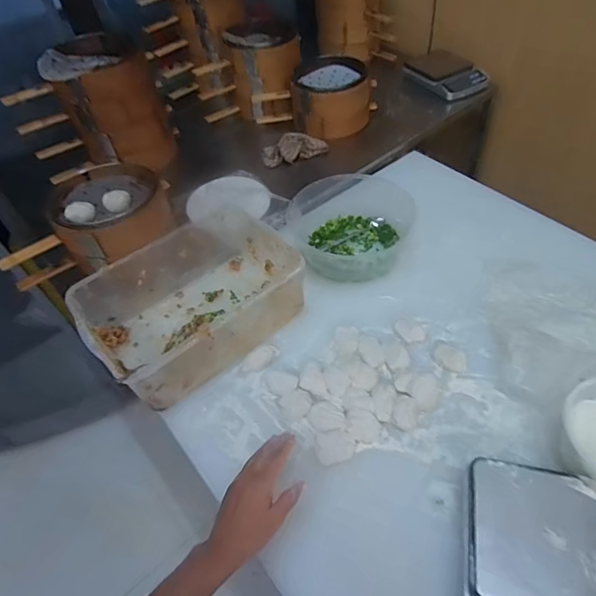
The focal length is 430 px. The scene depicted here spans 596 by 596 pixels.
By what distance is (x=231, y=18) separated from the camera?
46.20 inches

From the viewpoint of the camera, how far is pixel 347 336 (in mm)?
700

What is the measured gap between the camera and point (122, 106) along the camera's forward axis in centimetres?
93.6

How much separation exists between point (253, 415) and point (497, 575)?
14.10 inches

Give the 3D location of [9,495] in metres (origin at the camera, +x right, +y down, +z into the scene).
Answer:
(-1.079, 0.746, 1.757)

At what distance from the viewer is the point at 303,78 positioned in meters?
1.089

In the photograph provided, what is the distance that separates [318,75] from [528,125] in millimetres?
705

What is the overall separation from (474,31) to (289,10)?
70.8 centimetres

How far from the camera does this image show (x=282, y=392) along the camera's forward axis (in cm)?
65.3

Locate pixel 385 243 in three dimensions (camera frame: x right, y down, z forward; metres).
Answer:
(0.174, -0.107, 0.836)

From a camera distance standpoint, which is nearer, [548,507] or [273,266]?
[548,507]

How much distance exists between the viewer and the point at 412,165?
99.1cm

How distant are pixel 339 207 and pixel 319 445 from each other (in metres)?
0.508

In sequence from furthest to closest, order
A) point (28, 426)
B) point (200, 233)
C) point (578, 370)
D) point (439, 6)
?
point (28, 426), point (439, 6), point (200, 233), point (578, 370)

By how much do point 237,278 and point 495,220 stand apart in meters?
0.531

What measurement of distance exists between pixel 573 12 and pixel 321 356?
1151 mm

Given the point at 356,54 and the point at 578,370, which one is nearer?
the point at 578,370

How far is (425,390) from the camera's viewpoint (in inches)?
24.72

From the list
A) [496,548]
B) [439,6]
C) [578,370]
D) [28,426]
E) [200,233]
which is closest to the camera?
[496,548]

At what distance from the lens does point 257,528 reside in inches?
18.57

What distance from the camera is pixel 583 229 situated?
4.247 ft

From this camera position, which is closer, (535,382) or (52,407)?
(535,382)

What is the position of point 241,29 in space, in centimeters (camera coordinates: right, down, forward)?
(-14.2, -69.5, 111.4)
